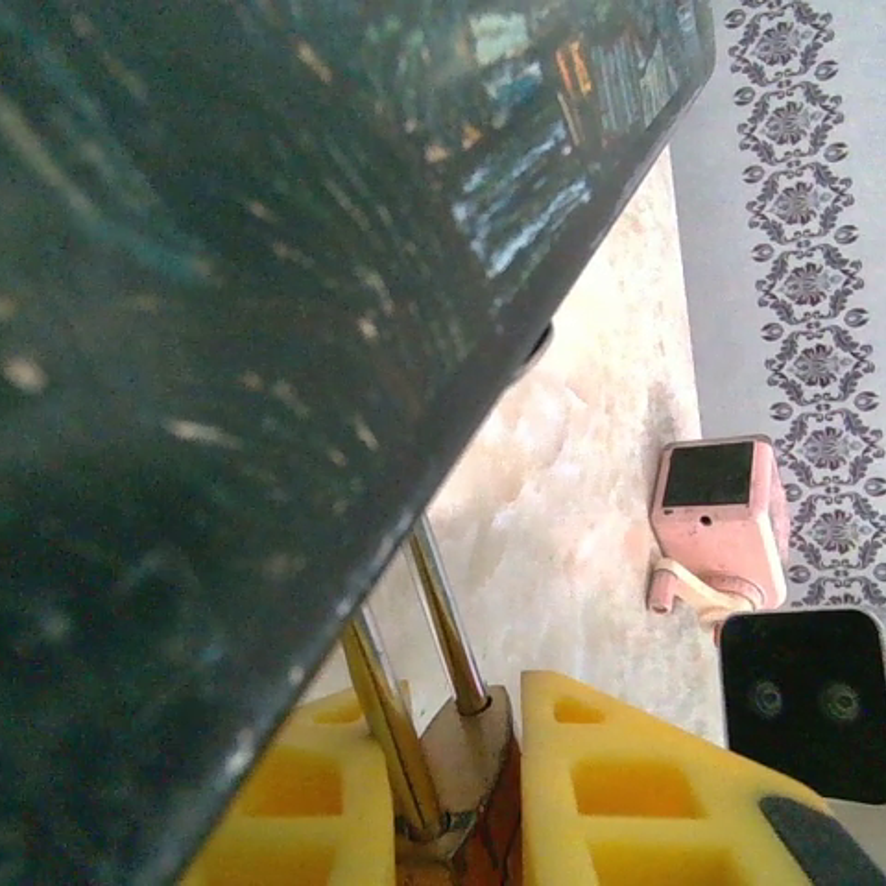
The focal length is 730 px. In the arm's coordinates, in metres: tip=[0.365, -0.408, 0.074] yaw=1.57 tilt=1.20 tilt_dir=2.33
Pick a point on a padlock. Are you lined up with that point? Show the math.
Padlock: pixel (478, 766)
Going straight down, the gripper lands at: (470, 714)
Gap right in the image ≈ -0.011 m
Gap up in the image ≈ -0.004 m
Image right, in the arm's axes = (cos(yaw), sin(yaw)) = (cos(1.57), sin(1.57)) = (0.001, 1.000)
Image up, in the arm's axes = (-sin(yaw), cos(yaw)) = (-1.000, 0.001)
Move = gap right × image right + gap up × image up = -0.011 × (0.001, 1.000) + (-0.004) × (-1.000, 0.001) = (0.004, -0.011) m
New position = tip + move = (0.365, -0.408) + (0.004, -0.011) = (0.369, -0.419) m
Length of the move = √(0.004² + (-0.011)²) = 0.012 m
Lined up (within 0.02 m)? 0.012 < 0.02, so yes
